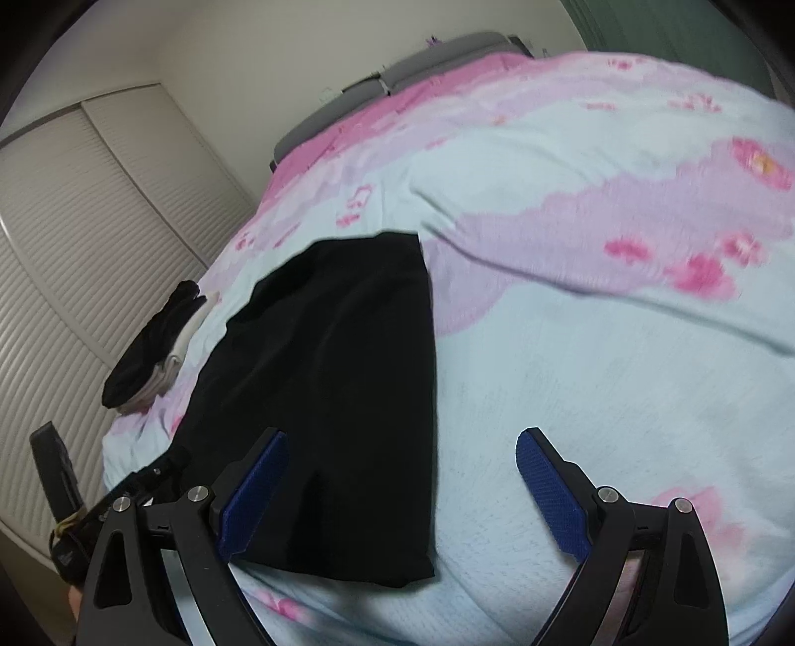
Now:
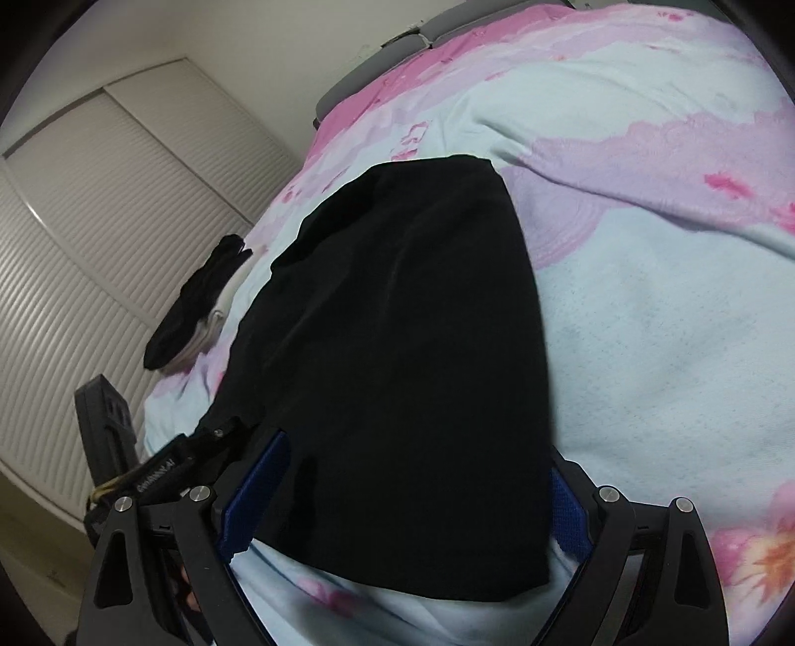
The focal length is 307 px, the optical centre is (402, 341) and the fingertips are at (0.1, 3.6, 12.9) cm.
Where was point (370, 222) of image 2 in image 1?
[311, 294]
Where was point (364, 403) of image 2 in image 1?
[305, 447]
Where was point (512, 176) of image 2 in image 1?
[435, 251]
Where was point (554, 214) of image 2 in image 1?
[464, 289]
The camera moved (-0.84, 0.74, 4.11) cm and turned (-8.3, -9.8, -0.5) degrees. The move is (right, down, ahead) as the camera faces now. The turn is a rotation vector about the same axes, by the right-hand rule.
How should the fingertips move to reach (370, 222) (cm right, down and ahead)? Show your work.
In image 1: (311, 294)
Lens distortion: too large to triangulate
Estimated depth ~ 20.4 cm
Right of the camera ~ -2.3 cm
Down from the camera ~ -8.4 cm
Offset = (right, down, depth) - fingertips = (-2.3, -8.4, 20.4) - (0.1, 3.6, 12.9) = (-2.4, -12.0, 7.5) cm
Between the fingers? no
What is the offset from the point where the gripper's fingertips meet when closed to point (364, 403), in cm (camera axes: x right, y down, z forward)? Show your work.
In image 1: (305, 447)
Lens distortion: small
With the camera's turn undone = (305, 447) rotated by (8.3, 9.8, 0.5) degrees = (362, 396)
Disparity in y = 396 - 403 = -7 px, too small to triangulate
Estimated depth ~ 13.4 cm
Right of the camera = (x - centre x) * depth / focal length = (364 - 402) * 13.4 / 307 = -1.7 cm
Down from the camera = (y - centre y) * depth / focal length = (403 - 341) * 13.4 / 307 = 2.7 cm
Offset = (right, down, depth) - fingertips = (-1.7, 2.7, 13.4) - (0.1, 3.6, 12.9) = (-1.8, -0.9, 0.5) cm
Between the fingers? maybe
